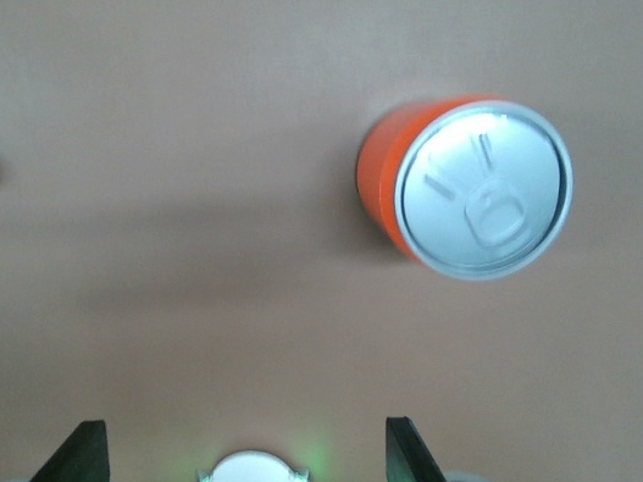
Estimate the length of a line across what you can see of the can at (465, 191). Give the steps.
Physical span ≈ 17.5 cm
Opposite edges: (453, 99), (478, 280)
Span in the image = √((478 - 453)² + (280 - 99)²) = 183 px
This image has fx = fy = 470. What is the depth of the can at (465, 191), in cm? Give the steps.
Depth = focal length × physical span / span in the image = 470 × 17.5 / 183 = 44.9 cm
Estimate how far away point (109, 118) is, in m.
0.627
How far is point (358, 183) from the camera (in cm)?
62.7
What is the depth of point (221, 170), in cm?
64.2
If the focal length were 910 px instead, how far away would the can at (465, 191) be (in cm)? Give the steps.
Depth = focal length × physical span / span in the image = 910 × 17.5 / 183 = 87.0 cm
